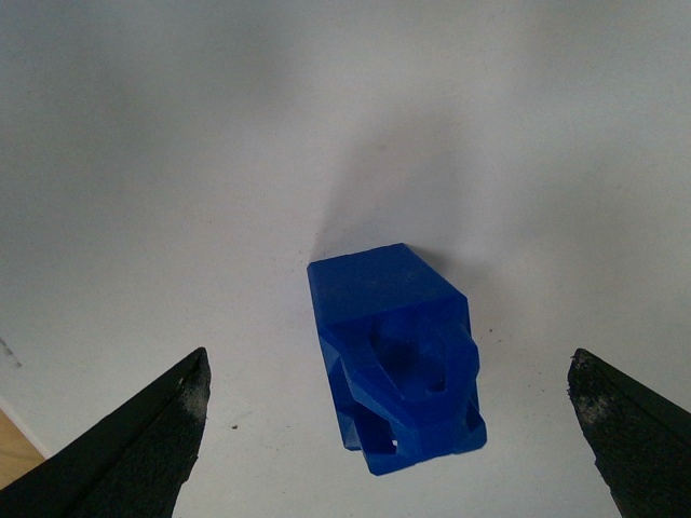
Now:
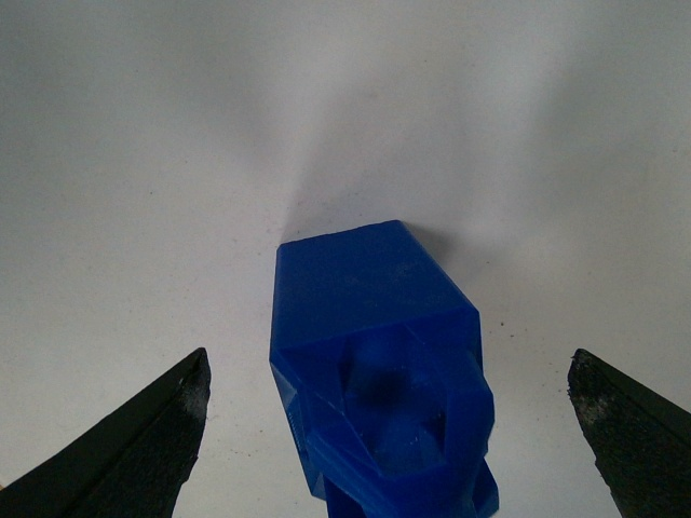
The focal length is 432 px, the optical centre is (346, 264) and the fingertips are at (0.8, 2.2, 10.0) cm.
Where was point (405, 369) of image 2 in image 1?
[415, 341]
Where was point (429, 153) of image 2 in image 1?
[427, 190]
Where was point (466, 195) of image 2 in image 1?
[458, 223]
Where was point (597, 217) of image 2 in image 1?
[564, 240]
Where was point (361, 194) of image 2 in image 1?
[373, 223]
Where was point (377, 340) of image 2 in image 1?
[395, 319]
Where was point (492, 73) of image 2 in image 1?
[476, 129]
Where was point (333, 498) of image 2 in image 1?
[365, 429]
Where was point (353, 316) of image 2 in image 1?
[377, 304]
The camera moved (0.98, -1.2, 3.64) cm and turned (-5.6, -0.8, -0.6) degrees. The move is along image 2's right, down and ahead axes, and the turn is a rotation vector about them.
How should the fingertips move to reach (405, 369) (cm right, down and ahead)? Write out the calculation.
Same point in image 1: (415, 341)
Lens distortion: small
With the camera's turn undone = (415, 341) rotated by (5.6, 0.8, 0.6) degrees = (420, 299)
Disparity in y = 299 − 369 = -70 px
Pixels from centre = 299 − 264 = 35 px
Depth = (focal length × move down − pixels from centre × move ahead) / disparity = (432 × (-1.2) − 35 × 3.64) / (-70) = (-518.4 − 127.4) / (-70) = -645.8 / (-70) = 9.2 cm
Right of the camera = (x − centre x) × depth / focal length = (405 − 346) × 9.2 / 432 = 1.3 cm
Down from the camera = (y − centre y) × depth / focal length = (369 − 264) × 9.2 / 432 = 2.2 cm
From the fingertips = (right, down, depth) − fingertips = (1.3, 2.2, 9.2) − (0.8, 2.2, 10.0) = (0.5, 0.0, -0.8) cm
Between the fingers? yes
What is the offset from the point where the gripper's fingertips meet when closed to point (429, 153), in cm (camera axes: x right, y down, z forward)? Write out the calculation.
Same point in image 1: (427, 190)
Lens distortion: small
With the camera's turn undone = (427, 190) rotated by (5.6, 0.8, 0.6) degrees = (436, 146)
Disparity in x = 436 − 429 = 7 px, too small to triangulate
Depth by eye ≈ 14.9 cm
Right of the camera = (x − centre x) × depth / focal length = (429 − 346) × 14.9 / 432 = 2.9 cm
Down from the camera = (y − centre y) × depth / focal length = (153 − 264) × 14.9 / 432 = -3.8 cm
From the fingertips = (right, down, depth) − fingertips = (2.9, -3.8, 14.9) − (0.8, 2.2, 10.0) = (2.1, -6.0, 4.9) cm
Between the fingers? no
